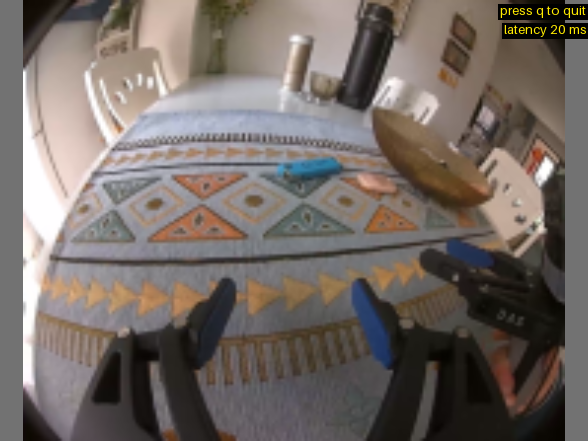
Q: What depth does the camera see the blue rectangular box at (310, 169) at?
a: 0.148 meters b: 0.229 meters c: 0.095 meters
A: b: 0.229 meters
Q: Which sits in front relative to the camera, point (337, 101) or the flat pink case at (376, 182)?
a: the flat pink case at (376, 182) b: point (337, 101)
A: a: the flat pink case at (376, 182)
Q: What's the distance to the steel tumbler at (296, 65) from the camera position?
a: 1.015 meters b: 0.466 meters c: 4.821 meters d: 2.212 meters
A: b: 0.466 meters
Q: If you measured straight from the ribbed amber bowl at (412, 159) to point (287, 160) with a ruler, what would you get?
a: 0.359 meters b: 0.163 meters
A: b: 0.163 meters
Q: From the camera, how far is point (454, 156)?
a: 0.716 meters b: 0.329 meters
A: b: 0.329 meters
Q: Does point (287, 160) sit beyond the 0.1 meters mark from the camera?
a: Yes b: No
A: a: Yes
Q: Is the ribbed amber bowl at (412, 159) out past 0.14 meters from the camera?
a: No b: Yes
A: b: Yes
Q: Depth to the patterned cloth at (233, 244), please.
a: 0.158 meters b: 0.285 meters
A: a: 0.158 meters
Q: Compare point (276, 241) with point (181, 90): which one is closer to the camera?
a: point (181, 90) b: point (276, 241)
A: b: point (276, 241)
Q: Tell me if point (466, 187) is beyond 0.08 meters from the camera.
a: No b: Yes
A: b: Yes
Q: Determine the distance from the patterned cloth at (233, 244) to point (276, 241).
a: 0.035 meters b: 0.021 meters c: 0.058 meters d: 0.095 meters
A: a: 0.035 meters
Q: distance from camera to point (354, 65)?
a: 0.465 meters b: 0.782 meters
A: a: 0.465 meters
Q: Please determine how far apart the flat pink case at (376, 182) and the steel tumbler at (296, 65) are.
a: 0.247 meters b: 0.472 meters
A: b: 0.472 meters
